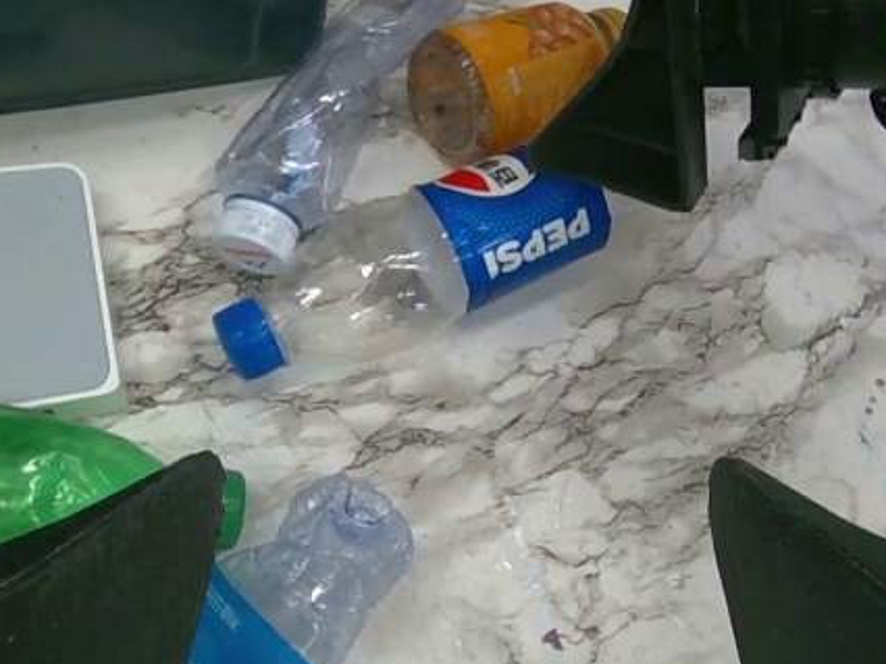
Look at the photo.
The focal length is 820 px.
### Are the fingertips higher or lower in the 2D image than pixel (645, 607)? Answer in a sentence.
The fingertips are higher in the 2D image.

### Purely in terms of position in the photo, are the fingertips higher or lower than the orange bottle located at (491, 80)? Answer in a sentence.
The fingertips are lower in the photo.

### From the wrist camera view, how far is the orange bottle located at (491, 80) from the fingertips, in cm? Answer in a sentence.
Right now, the orange bottle located at (491, 80) is 25.2 centimetres from the gripper tips.

